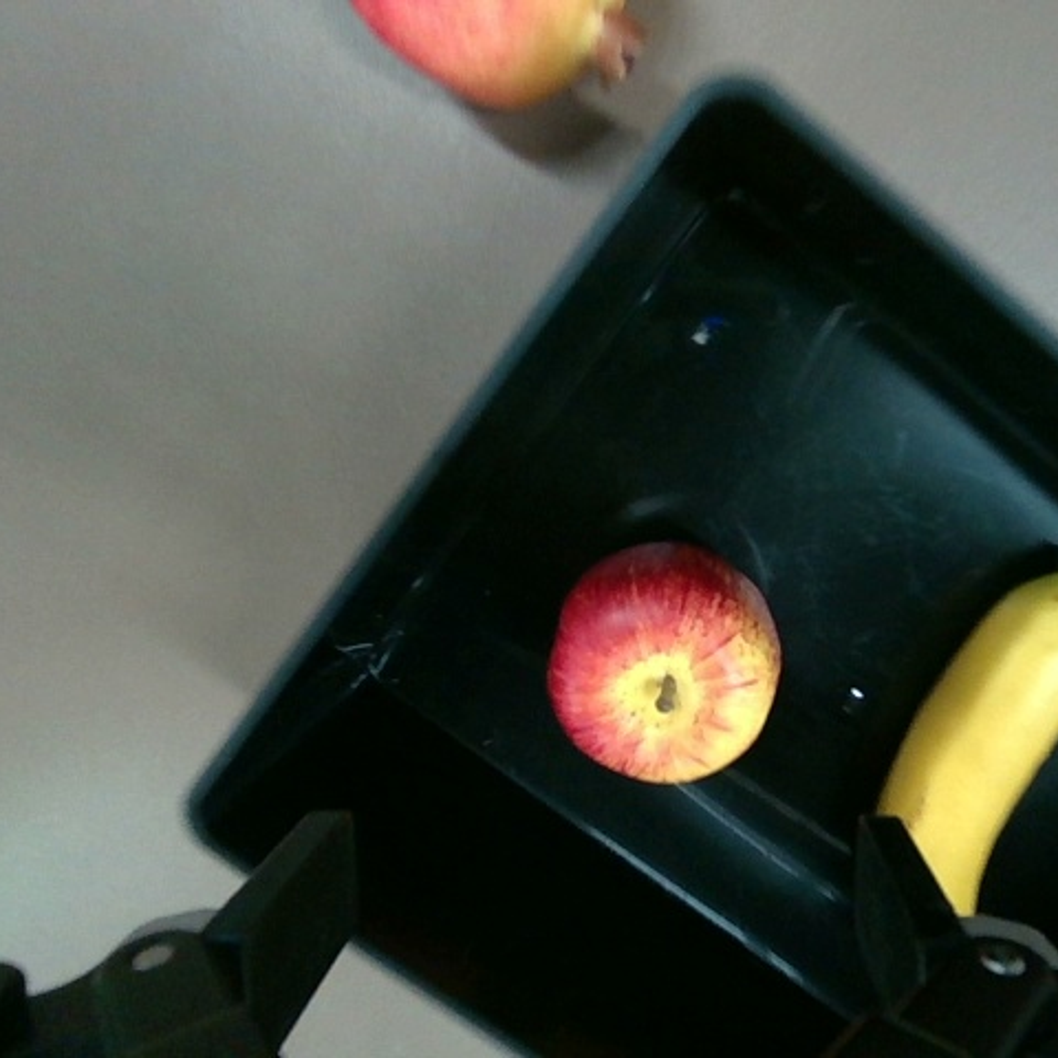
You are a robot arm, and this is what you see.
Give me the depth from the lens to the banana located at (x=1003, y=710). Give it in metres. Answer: 0.274
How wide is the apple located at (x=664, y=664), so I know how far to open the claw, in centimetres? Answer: 6.7
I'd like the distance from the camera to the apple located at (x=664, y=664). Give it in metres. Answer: 0.247
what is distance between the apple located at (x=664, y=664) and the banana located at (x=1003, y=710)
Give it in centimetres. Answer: 11.4
